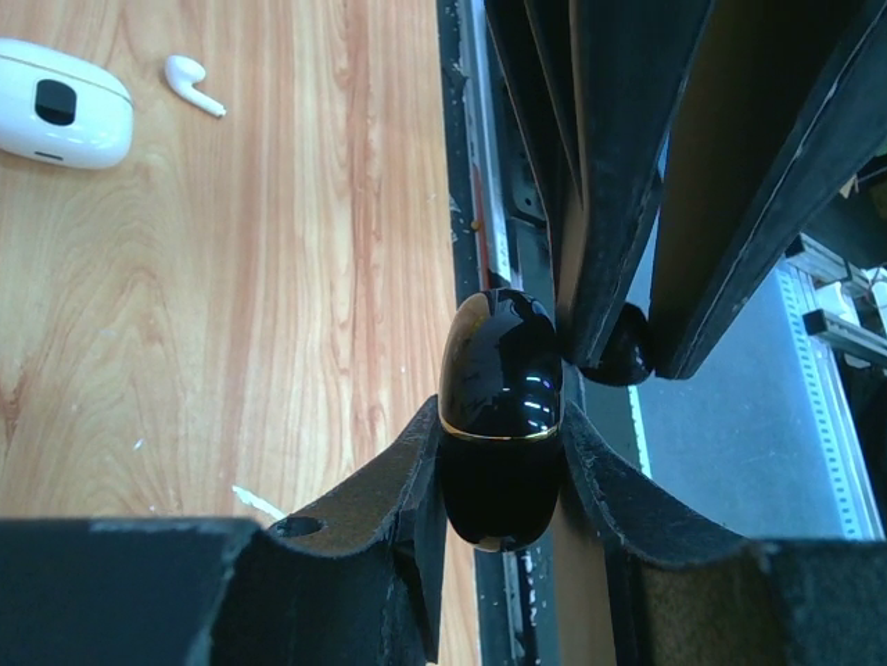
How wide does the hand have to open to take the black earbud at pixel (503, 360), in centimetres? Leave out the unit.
2.1
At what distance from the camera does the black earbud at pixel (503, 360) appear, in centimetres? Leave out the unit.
10.6
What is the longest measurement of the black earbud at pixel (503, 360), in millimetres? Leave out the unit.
49
